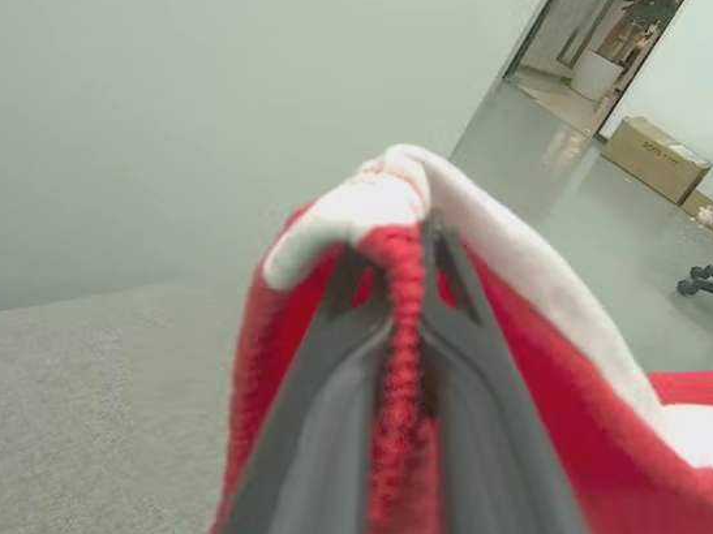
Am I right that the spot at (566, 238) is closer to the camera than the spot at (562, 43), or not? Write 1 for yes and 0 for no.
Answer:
1
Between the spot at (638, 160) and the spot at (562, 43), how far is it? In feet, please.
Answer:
roughly 4.2 ft
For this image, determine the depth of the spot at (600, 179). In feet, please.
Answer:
roughly 11.0 ft
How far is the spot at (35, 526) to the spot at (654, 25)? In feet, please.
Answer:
roughly 14.8 ft
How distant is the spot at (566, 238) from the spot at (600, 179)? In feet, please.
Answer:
roughly 3.8 ft
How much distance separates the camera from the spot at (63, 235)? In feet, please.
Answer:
roughly 2.7 ft
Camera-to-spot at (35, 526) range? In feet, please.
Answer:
roughly 1.1 ft
